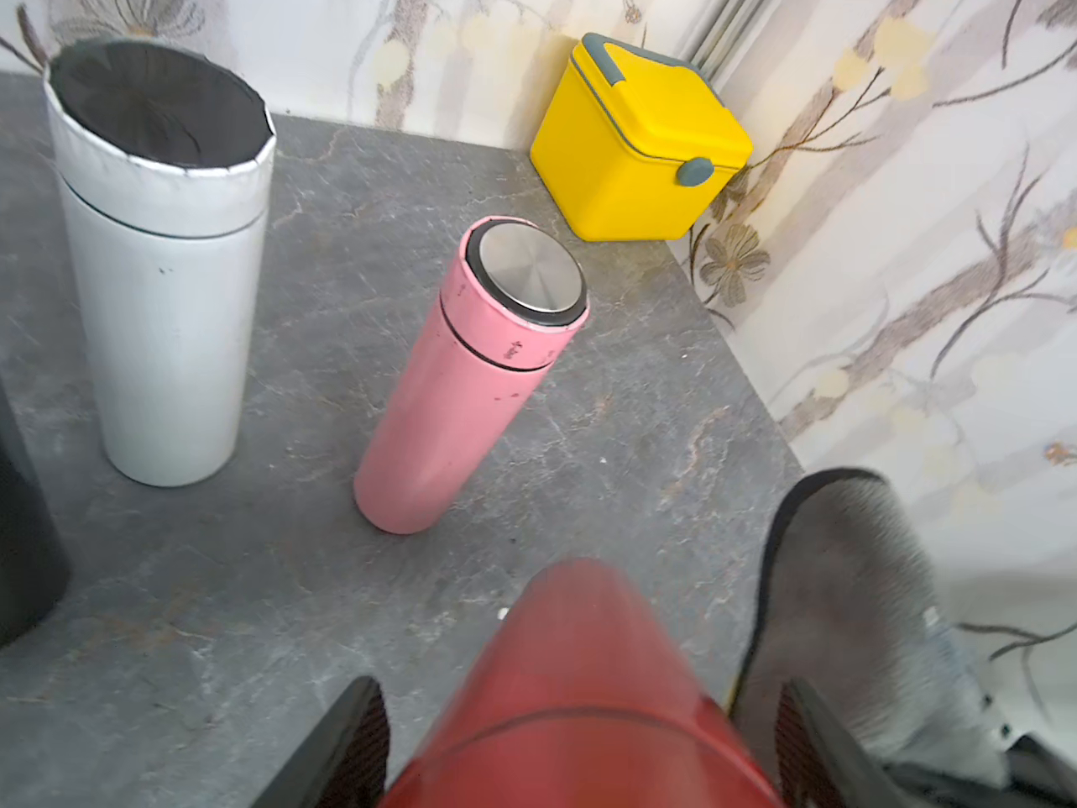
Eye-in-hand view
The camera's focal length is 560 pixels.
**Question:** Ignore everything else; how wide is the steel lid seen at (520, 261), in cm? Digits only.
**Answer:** 5.5

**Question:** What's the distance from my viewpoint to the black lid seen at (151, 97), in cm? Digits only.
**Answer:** 18.7

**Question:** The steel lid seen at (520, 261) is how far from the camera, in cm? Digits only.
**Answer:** 24.6

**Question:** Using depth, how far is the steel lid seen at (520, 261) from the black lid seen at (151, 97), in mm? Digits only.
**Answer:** 136

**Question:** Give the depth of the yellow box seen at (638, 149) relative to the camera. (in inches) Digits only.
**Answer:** 23.0

